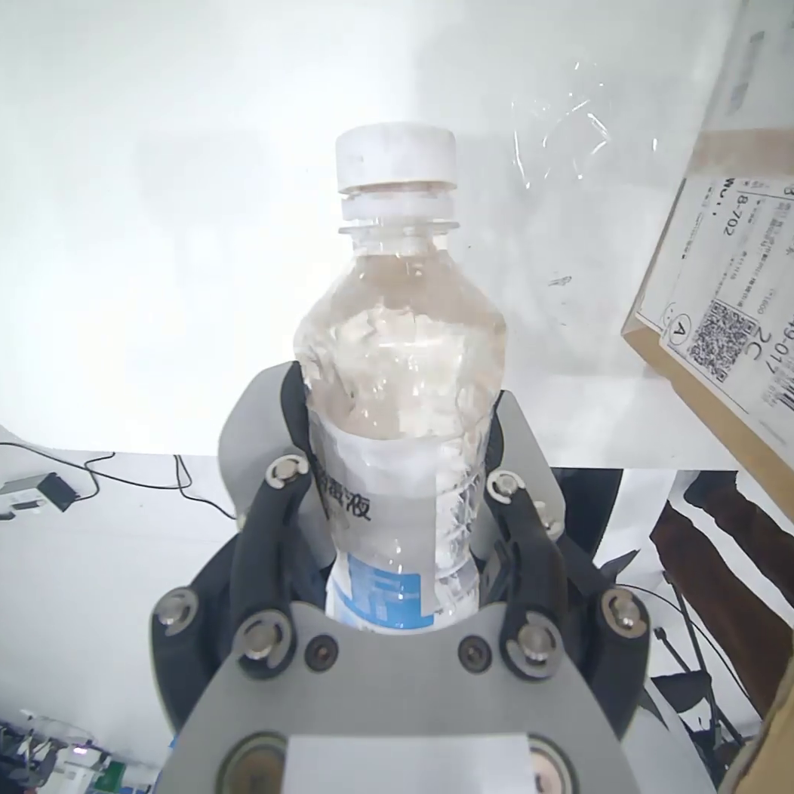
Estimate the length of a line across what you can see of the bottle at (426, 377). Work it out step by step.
True size: about 5.6 cm
Endpoints: (303, 377), (501, 377)
Size in pixels = 501 - 303 = 198 px
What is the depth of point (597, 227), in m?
0.191
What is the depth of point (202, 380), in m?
0.252
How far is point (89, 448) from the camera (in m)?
0.289
